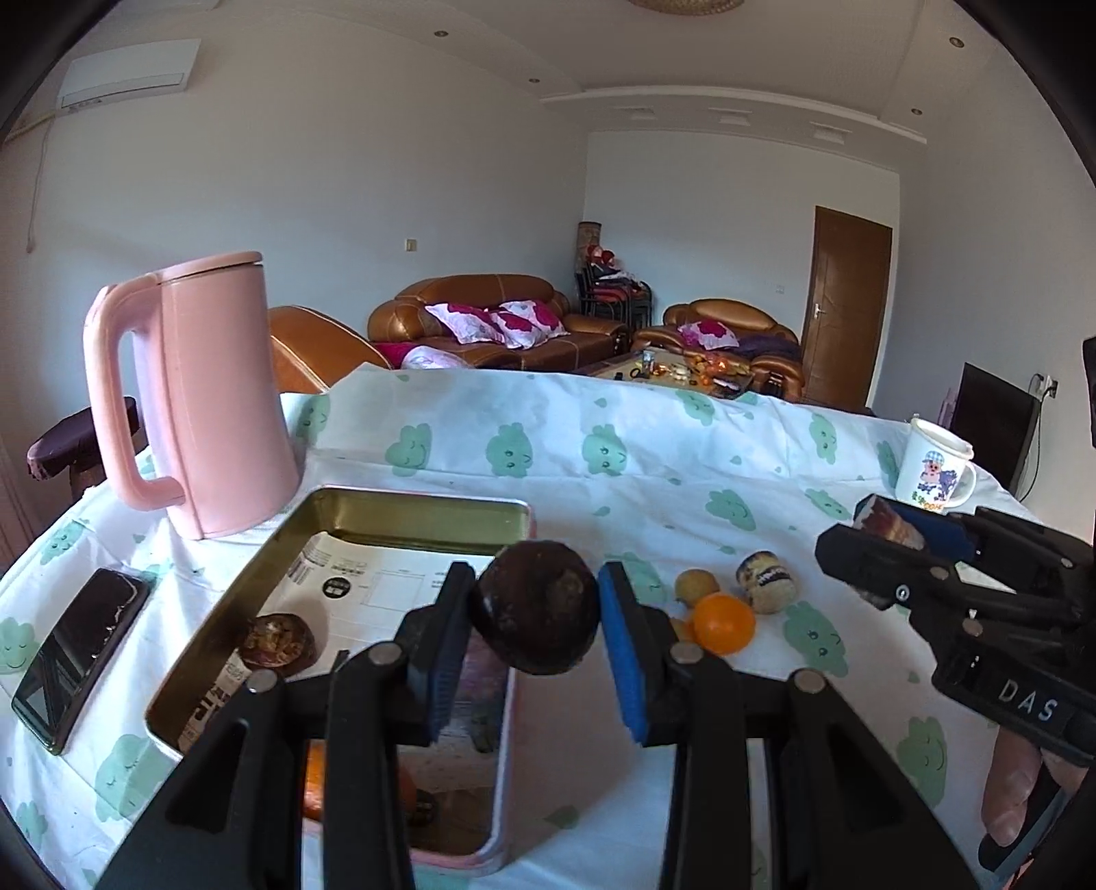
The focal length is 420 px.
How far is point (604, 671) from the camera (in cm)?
19.6
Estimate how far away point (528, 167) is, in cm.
320.6
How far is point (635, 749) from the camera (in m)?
0.154
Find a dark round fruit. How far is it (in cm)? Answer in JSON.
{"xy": [534, 606], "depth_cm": 10.1}
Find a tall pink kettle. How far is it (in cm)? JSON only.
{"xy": [211, 406], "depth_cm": 23.5}
